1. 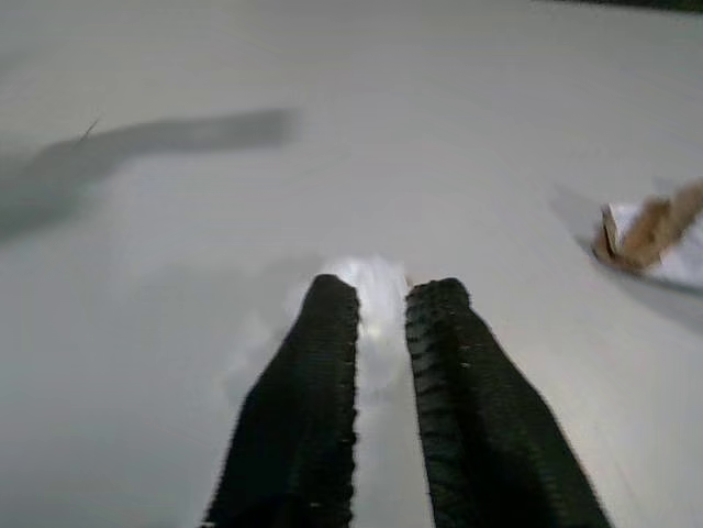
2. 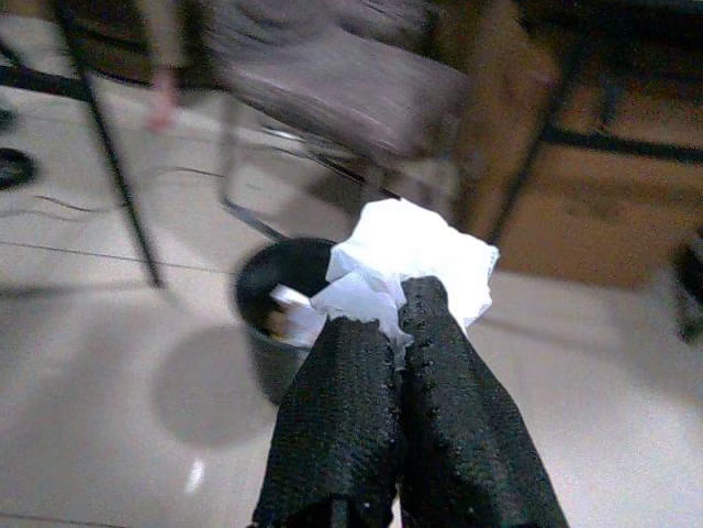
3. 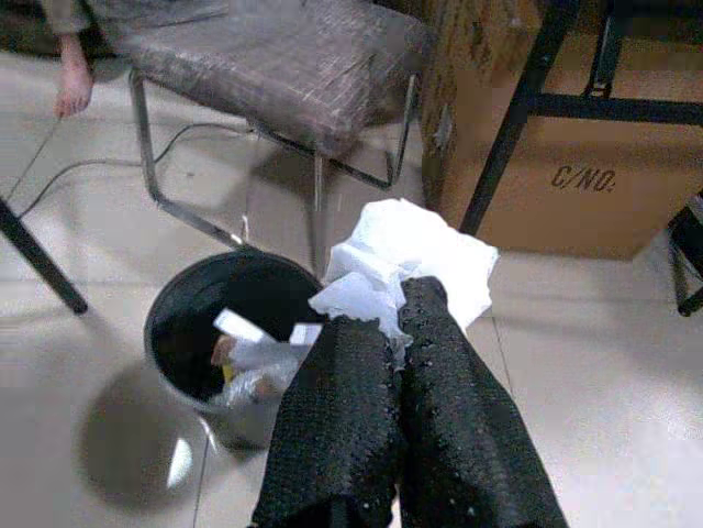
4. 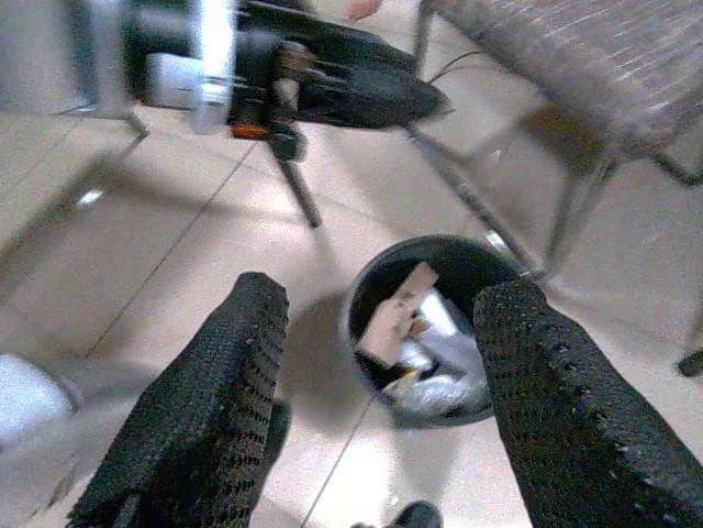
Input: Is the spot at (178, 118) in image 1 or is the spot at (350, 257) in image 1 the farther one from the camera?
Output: the spot at (178, 118) in image 1
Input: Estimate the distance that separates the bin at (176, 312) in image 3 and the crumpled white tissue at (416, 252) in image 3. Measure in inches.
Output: 23.0 inches
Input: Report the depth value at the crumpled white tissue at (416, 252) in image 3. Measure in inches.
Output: 3.7 inches
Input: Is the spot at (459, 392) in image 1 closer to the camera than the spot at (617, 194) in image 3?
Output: yes
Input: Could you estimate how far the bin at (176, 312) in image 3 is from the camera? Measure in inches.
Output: 24.1 inches
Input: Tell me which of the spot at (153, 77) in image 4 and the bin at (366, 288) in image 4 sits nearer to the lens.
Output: the spot at (153, 77) in image 4
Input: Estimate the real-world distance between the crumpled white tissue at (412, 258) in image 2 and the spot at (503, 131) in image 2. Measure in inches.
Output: 35.3 inches
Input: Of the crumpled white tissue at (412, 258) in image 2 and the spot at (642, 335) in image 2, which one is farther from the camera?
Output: the spot at (642, 335) in image 2
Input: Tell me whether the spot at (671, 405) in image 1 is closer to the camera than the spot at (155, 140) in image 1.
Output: yes
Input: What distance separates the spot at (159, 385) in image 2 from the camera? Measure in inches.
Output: 32.8 inches
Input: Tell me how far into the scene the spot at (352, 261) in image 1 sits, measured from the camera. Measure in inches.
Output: 8.5 inches
